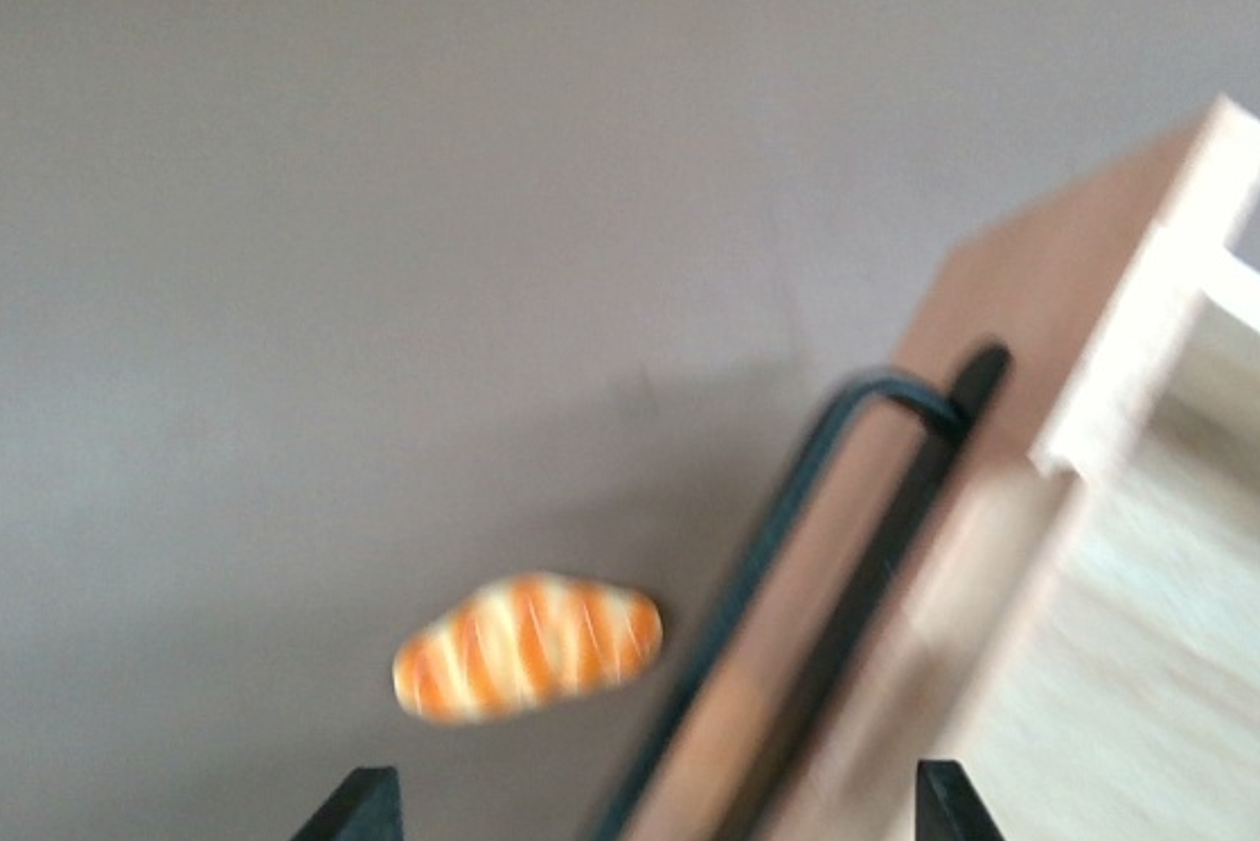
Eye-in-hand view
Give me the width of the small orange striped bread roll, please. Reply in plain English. The small orange striped bread roll is approximately 66 mm in width.
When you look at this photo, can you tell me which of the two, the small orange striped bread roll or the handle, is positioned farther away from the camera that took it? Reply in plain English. Of the small orange striped bread roll and the handle, the one farther from the camera is the small orange striped bread roll.
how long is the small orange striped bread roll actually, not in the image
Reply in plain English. Based on the photo, the length of the small orange striped bread roll is estimated at 132 mm.
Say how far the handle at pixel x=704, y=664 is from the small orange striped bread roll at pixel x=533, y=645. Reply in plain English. The actual distance between the handle and the small orange striped bread roll is close to 236 mm.
